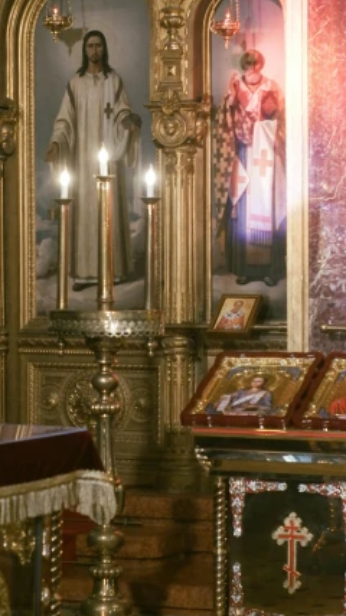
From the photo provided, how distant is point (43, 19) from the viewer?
36.6ft

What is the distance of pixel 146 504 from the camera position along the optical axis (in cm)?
1018

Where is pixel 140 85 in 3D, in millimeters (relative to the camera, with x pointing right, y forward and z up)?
(-210, 10949, 1442)

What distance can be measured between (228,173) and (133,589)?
2.80 m

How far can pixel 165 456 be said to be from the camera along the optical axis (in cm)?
1071

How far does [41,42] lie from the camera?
1117 cm

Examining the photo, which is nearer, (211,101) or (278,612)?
(278,612)

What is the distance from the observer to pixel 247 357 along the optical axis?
8807mm

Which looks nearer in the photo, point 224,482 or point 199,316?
point 224,482

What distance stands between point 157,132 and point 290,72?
3.15ft

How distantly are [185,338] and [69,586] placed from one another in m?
1.92

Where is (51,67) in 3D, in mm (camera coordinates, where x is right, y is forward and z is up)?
(-806, 11136, 1593)

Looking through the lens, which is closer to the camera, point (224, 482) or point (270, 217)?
point (224, 482)

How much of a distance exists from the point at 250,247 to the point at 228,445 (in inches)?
101

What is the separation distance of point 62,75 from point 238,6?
50.0 inches

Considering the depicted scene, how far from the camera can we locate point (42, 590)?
6204 mm

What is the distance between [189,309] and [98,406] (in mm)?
2420

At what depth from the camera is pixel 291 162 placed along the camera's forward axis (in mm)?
10195

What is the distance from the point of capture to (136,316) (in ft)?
26.0

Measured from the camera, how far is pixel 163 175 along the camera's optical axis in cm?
1073

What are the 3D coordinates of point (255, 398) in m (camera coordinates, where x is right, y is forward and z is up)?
(0.41, 8.43, -0.45)
